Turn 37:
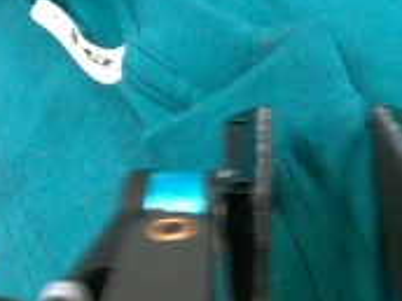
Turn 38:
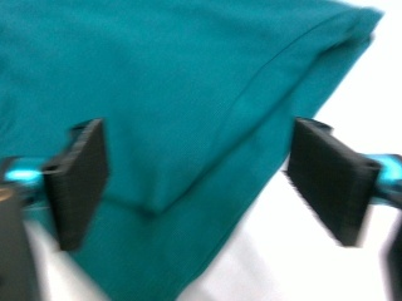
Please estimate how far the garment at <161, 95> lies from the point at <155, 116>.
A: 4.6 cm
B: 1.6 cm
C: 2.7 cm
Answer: B
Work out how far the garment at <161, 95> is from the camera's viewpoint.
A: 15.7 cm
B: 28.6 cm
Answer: A
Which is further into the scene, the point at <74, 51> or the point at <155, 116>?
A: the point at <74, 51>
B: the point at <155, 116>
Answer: A
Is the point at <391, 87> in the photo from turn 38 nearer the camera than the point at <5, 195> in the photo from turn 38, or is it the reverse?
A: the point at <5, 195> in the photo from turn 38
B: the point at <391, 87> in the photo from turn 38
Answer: A
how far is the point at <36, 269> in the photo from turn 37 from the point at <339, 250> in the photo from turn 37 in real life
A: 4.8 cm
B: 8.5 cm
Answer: B
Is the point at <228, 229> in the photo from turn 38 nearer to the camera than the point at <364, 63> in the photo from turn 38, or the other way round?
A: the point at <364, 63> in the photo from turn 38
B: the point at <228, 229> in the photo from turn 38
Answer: B
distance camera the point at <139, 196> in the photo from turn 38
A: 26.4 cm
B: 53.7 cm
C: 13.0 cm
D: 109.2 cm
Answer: C
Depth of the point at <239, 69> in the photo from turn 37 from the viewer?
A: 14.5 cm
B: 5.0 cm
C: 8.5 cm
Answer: A
